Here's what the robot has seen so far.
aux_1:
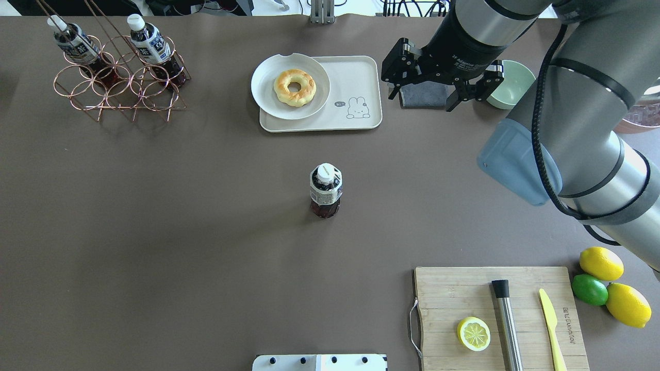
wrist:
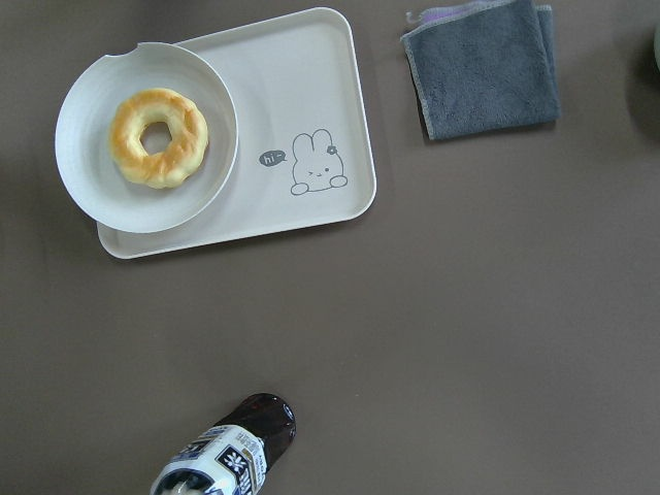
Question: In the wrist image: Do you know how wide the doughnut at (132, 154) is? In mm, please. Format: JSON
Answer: {"value_mm": 102}

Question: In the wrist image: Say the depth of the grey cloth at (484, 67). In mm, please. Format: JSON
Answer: {"value_mm": 457}

